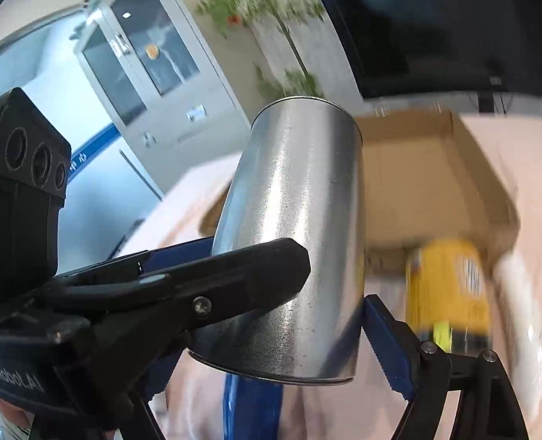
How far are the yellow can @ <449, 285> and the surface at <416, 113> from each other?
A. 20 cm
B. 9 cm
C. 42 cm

C

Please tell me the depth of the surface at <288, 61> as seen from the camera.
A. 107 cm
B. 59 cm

A

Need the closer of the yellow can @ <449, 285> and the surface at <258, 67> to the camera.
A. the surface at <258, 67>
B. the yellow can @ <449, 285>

B

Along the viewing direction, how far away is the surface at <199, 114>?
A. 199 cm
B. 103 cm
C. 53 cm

B

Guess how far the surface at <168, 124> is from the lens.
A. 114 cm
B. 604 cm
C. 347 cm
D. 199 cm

A

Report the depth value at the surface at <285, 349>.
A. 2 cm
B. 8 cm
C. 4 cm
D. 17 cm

B

